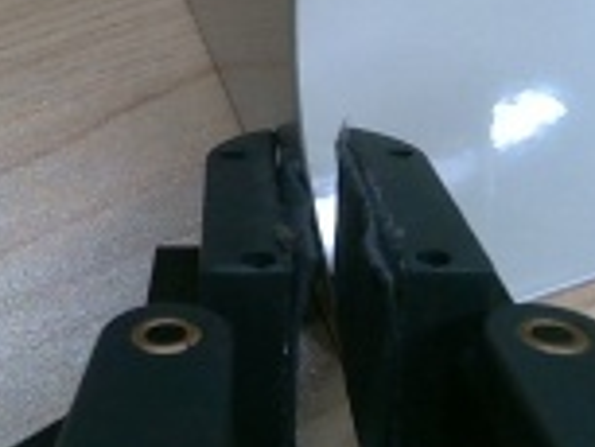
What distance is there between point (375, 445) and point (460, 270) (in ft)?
0.06

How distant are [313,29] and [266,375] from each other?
0.245ft

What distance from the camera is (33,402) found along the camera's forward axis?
10.2 centimetres

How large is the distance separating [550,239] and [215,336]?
0.227 ft

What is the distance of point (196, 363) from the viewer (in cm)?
6.6

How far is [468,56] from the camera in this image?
5.37 inches

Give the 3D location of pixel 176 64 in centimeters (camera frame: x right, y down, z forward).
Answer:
(-1.9, -2.5, 12.8)

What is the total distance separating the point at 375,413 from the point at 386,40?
7.4 centimetres

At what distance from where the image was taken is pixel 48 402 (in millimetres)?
102

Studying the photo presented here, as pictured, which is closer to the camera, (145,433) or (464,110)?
(145,433)

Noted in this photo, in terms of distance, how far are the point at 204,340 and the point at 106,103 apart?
64 millimetres

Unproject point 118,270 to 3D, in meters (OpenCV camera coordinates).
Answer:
(-0.024, 0.006, 0.111)

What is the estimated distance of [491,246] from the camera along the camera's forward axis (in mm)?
121

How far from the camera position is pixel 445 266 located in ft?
0.24

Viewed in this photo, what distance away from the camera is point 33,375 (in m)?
0.10

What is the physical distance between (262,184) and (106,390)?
1.26 inches

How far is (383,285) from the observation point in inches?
3.04

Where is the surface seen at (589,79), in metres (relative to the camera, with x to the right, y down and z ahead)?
(0.046, -0.023, 0.138)

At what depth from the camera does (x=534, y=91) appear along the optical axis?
0.444 ft

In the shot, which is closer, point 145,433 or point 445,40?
point 145,433
